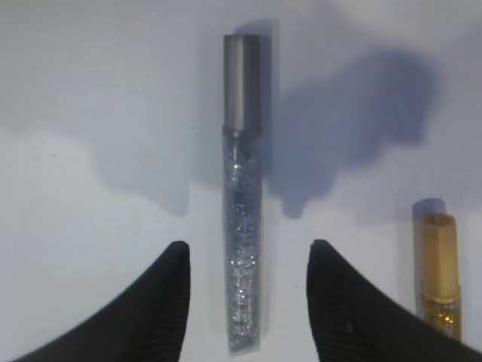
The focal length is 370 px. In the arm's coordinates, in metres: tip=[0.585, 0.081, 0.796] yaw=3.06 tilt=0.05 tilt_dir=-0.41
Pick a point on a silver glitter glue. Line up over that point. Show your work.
Silver glitter glue: pixel (243, 225)
Spot straight below the gripper: (251, 229)
Error right in the image ≈ -0.002 m
Error up in the image ≈ 0.002 m
Image right, in the arm's axes = (cos(yaw), sin(yaw)) = (cos(3.06), sin(3.06)) = (-0.997, 0.082)
Image up, in the arm's axes = (-sin(yaw), cos(yaw)) = (-0.082, -0.997)
Move = error right × image right + error up × image up = -0.002 × (-0.997, 0.082) + 0.002 × (-0.082, -0.997) = (0.002, -0.002) m
Target = tip + move = (0.585, 0.081) + (0.002, -0.002) = (0.587, 0.079) m
Distance to move = √(0.002² + (-0.002)²) = 0.003 m
Lined up before moving (within 0.02 m)? 0.003 < 0.02, so yes
